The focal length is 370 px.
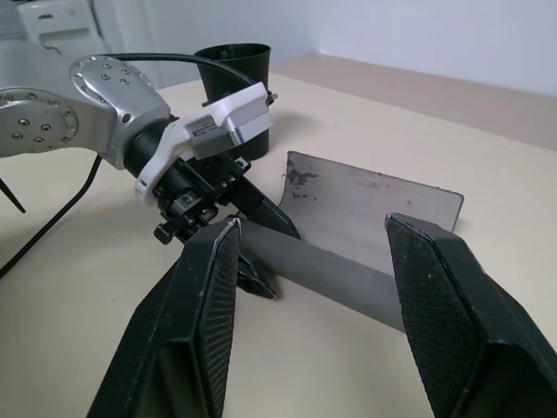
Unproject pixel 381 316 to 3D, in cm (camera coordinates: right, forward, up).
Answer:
(6.3, 22.6, -6.6)

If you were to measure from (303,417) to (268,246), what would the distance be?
0.118 meters

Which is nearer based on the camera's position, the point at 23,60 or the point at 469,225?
the point at 23,60

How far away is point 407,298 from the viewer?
0.285ft

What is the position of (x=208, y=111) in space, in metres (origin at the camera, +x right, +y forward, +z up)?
(-0.039, 0.209, 0.055)

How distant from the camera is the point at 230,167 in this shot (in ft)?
0.865

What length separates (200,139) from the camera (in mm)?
216

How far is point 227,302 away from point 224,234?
0.051 ft

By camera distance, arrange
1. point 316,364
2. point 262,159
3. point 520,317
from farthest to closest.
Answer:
point 262,159
point 316,364
point 520,317

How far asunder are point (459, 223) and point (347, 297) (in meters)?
0.131

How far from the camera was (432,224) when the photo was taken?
8.6 centimetres

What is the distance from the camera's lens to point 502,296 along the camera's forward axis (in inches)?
2.53

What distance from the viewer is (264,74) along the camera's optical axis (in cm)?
40.5

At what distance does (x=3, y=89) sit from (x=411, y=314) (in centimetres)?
24.2

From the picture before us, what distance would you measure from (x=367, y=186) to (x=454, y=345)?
0.254 m

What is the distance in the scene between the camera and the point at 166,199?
24.1 centimetres

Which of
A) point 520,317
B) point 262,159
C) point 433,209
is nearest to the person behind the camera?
point 520,317

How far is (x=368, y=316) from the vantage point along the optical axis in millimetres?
233

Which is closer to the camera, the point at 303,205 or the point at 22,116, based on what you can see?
the point at 22,116

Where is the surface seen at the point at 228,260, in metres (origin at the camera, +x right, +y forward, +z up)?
(-0.011, 0.083, -0.012)

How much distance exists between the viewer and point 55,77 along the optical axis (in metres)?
0.224

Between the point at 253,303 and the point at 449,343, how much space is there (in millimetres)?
196
